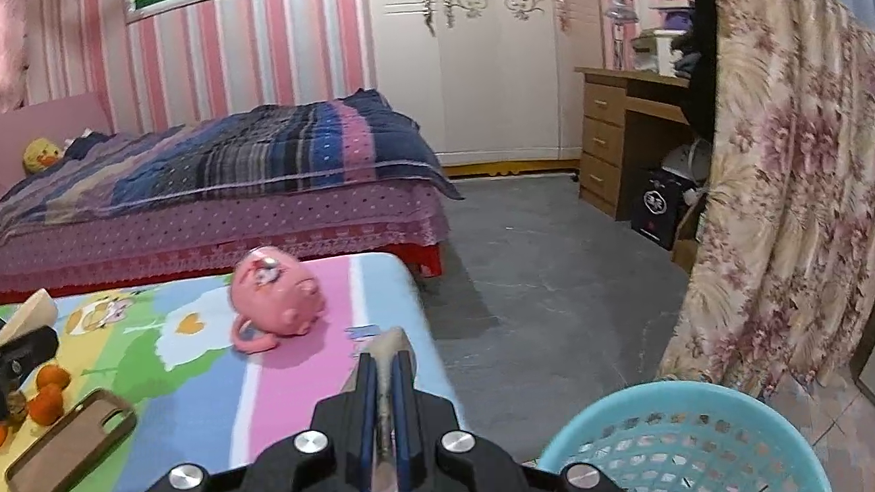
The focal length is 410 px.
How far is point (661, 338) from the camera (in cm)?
98.2
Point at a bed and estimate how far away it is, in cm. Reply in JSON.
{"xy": [209, 201], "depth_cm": 107.6}
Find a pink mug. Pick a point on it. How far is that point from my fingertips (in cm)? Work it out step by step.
Where the fingertips would meet: pixel (383, 369), depth ≈ 12.9 cm
Pink mug: pixel (278, 300), depth ≈ 35.7 cm
Ahead = object depth − fingertip depth = 35.7 − 12.9 = 22.8 cm
Right of the fingertips ≈ -9.3 cm
Down from the fingertips ≈ 0.2 cm
Straight-line distance = √(ahead² + right² + down²) = √(22.8² + (-9.3)² + 0.2²) = 24.6 cm
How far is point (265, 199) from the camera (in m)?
1.087
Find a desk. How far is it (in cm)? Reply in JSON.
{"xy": [630, 135], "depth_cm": 156.6}
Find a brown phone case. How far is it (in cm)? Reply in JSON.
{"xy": [74, 448], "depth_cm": 24.6}
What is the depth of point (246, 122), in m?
1.857
